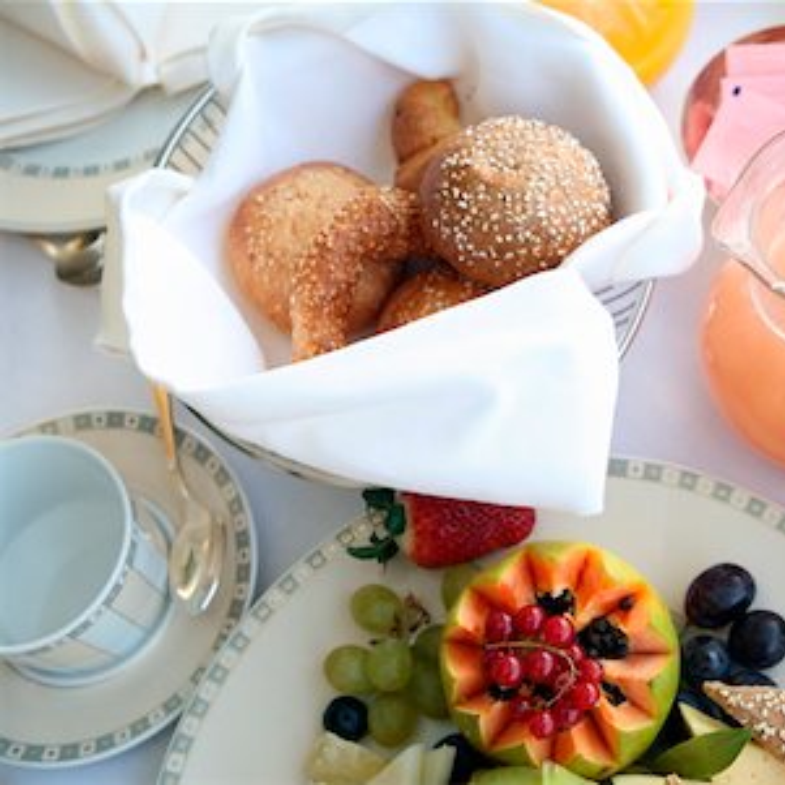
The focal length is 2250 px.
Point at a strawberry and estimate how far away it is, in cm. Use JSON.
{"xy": [442, 528], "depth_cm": 81.4}
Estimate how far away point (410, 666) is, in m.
0.814
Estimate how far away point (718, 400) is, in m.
0.850
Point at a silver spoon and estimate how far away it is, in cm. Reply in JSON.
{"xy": [191, 528], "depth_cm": 84.7}
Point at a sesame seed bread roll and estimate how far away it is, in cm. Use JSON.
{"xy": [512, 199], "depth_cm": 78.5}
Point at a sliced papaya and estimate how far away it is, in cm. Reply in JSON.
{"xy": [562, 661], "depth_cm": 77.1}
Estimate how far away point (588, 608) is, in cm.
79.9
